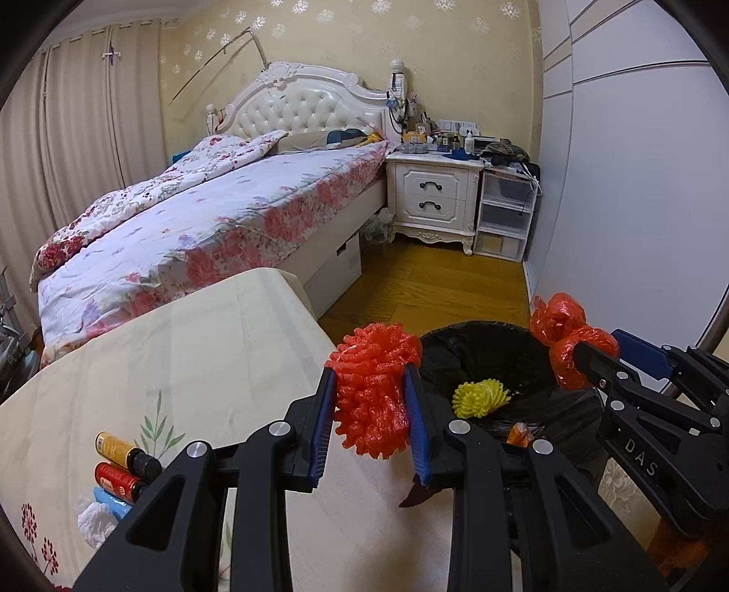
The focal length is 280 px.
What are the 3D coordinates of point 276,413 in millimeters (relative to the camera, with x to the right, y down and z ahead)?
(-66, 76, 181)

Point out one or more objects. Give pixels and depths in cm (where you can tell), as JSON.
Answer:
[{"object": "red bag", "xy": [565, 337], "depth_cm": 15.2}, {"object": "white wad", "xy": [95, 524]}, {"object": "yellow net", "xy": [480, 399]}, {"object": "table", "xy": [191, 360], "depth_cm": 22.1}, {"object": "red net", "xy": [371, 387]}, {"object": "bin", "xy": [469, 346], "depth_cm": 35.0}]

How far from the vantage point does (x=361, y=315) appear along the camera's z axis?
1.214 metres

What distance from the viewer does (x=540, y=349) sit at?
31.1 centimetres

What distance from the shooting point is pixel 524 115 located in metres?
1.259

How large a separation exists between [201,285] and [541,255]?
52.57 inches

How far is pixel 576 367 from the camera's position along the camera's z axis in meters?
0.134

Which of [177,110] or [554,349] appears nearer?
[554,349]

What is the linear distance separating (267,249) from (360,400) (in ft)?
2.373

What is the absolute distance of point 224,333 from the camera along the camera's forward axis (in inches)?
9.77

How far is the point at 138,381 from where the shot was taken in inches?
7.74

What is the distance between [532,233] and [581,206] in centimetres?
79.7

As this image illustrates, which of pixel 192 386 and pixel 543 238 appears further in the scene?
pixel 543 238

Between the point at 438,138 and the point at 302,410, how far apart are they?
5.915ft

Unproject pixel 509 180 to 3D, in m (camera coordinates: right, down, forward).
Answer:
(0.757, -0.678, 1.261)

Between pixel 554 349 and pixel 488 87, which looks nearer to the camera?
pixel 554 349

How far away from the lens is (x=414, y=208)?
59.77 inches

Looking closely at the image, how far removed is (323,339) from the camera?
236 mm
